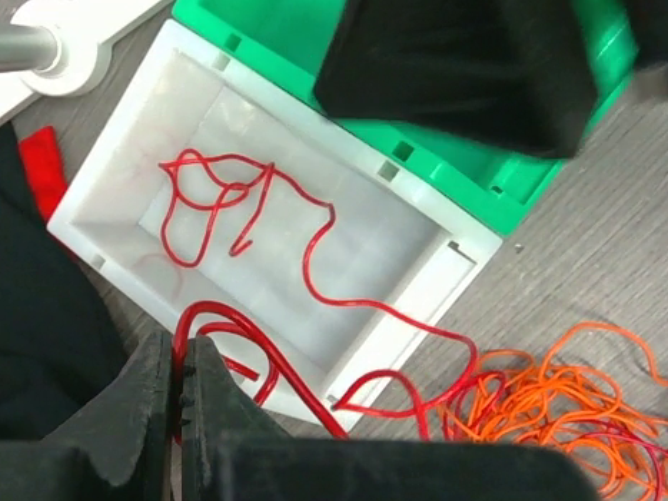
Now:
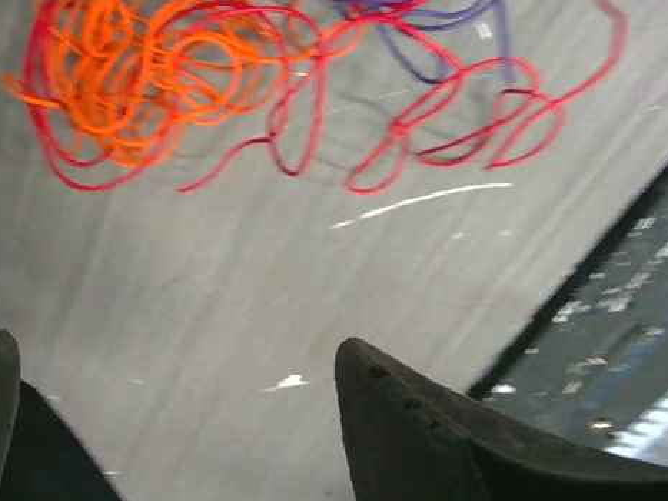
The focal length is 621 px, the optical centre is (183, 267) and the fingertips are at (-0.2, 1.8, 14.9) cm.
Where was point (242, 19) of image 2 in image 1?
[625, 444]
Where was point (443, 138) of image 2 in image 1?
out of view
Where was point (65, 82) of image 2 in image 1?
[473, 425]
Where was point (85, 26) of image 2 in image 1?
[507, 397]
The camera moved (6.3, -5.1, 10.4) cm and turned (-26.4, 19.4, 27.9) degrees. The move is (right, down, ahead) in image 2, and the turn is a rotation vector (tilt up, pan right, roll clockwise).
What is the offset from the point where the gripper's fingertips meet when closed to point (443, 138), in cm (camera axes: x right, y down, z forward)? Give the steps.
In image 1: out of view, so can't triangulate
Depth ≈ 26.1 cm
Right of the camera = (x - centre x) × depth / focal length = (443 - 183) × 26.1 / 621 = 10.9 cm
Down from the camera = (y - centre y) × depth / focal length = (138 - 267) × 26.1 / 621 = -5.4 cm
Offset = (right, down, depth) - fingertips = (10.9, -5.4, 26.1) - (-0.2, 1.8, 14.9) = (11.1, -7.2, 11.2) cm
Between the fingers? no
